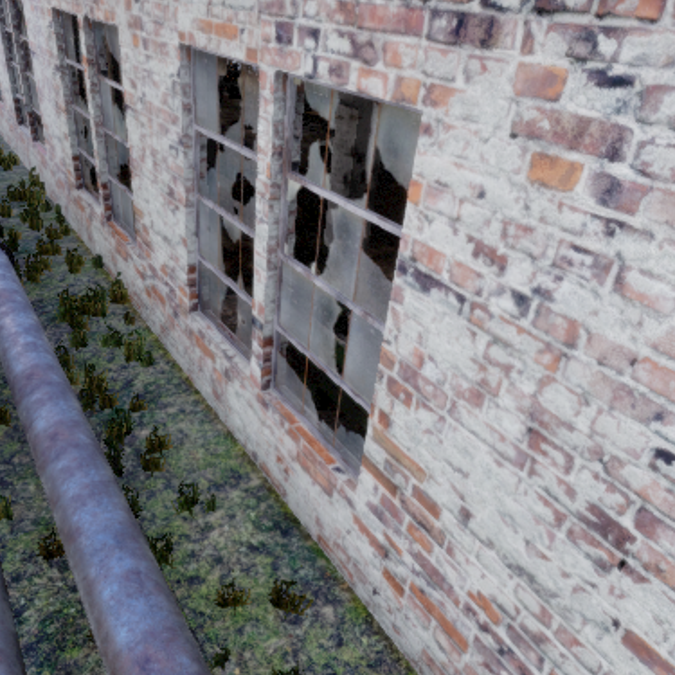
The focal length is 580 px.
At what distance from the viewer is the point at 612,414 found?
9.55 feet

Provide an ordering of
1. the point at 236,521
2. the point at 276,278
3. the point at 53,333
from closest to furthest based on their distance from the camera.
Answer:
the point at 276,278, the point at 236,521, the point at 53,333

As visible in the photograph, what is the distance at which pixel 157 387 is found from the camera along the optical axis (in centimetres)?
788

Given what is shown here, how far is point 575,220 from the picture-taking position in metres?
2.86

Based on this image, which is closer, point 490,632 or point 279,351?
point 490,632

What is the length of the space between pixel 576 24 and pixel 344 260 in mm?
7164

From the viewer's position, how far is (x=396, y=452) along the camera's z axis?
4426mm

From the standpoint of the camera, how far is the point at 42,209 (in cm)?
1314

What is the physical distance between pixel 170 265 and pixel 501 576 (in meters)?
5.78

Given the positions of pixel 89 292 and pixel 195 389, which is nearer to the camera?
pixel 195 389

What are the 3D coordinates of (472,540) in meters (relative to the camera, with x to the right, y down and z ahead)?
(0.90, 1.39, 3.94)

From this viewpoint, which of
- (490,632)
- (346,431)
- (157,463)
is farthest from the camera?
(346,431)

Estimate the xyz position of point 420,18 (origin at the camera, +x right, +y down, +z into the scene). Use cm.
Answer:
(44, -177, 335)

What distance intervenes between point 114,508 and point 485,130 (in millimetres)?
3755

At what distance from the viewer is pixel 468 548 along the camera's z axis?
3.99 m

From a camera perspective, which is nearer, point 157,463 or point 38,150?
point 157,463

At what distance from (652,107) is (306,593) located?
4724 mm

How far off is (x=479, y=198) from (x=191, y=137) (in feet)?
14.1

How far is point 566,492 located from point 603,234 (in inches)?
55.0

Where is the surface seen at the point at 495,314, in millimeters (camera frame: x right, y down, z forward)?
(881, -125, 3365)

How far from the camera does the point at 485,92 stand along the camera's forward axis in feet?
10.2

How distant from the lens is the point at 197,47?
233 inches

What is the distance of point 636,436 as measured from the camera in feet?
9.32
